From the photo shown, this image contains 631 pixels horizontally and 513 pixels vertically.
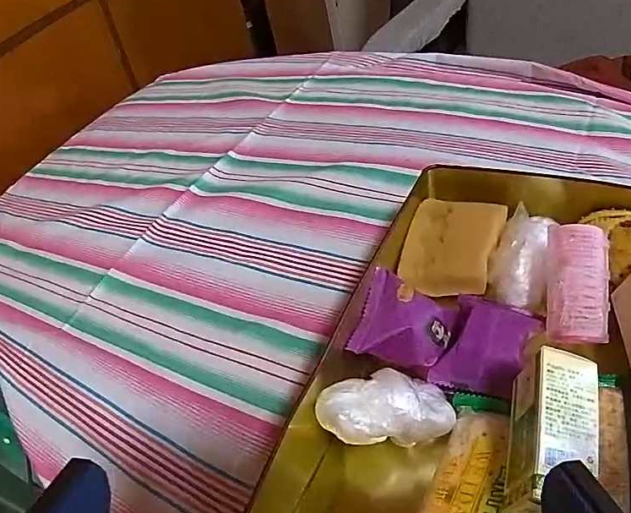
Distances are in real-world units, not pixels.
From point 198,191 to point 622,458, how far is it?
0.41m

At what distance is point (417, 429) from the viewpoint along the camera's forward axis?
0.757ft

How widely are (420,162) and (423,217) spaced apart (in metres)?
0.12

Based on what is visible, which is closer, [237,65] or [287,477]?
[287,477]

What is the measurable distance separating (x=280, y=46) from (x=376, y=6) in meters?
0.35

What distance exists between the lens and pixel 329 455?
0.26 metres

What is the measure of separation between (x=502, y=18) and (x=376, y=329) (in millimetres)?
921

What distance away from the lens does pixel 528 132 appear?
45.6 cm

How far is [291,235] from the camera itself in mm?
408

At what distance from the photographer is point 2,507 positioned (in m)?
0.28

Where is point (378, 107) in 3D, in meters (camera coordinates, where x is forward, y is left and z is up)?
(0.540, -0.067, 0.161)

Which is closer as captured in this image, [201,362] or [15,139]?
[201,362]

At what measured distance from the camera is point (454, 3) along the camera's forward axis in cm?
89.8

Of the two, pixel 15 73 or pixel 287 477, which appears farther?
pixel 15 73

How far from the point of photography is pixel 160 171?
0.54m

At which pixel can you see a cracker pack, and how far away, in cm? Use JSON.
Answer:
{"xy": [466, 504], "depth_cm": 19.8}

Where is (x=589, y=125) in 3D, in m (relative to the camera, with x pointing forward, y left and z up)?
(0.446, -0.265, 0.134)

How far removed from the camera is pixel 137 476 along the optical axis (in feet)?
0.88
